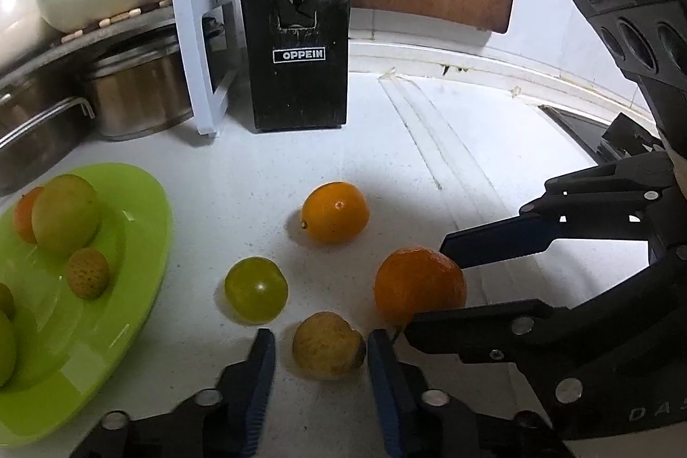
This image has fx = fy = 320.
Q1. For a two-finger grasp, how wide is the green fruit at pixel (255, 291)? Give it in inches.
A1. 1.1 inches

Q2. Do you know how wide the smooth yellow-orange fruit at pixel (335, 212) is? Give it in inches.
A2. 1.4 inches

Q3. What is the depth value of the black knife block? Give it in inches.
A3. 8.7 inches

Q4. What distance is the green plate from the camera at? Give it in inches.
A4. 6.8 inches

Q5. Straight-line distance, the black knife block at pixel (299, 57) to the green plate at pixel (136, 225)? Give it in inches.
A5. 6.9 inches

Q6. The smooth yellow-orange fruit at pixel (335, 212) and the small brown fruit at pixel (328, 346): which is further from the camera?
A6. the smooth yellow-orange fruit

